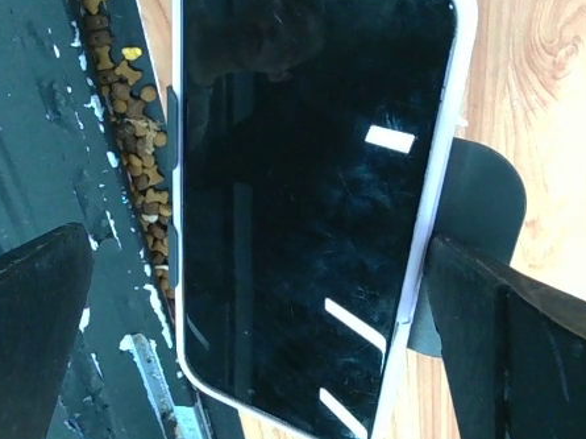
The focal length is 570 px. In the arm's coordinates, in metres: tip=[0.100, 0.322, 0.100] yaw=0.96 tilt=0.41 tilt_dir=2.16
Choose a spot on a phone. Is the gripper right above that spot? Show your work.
Phone: pixel (312, 194)
Where the gripper would land: (252, 218)
Offset right in the picture ≈ 0.015 m
Offset up in the picture ≈ 0.012 m
Picture right, in the arm's axes = (cos(yaw), sin(yaw)) = (cos(0.96), sin(0.96)) = (0.574, 0.819)
Picture up, in the arm's axes = (-sin(yaw), cos(yaw)) = (-0.819, 0.574)
Move = offset right × picture right + offset up × picture up = 0.015 × (0.574, 0.819) + 0.012 × (-0.819, 0.574) = (-0.001, 0.019) m
Goal = tip + move = (0.100, 0.322) + (-0.001, 0.019) = (0.099, 0.341) m
Distance to move = √((-0.001)² + 0.019²) = 0.019 m
Lined up (within 0.02 m)? 0.019 < 0.02, so yes
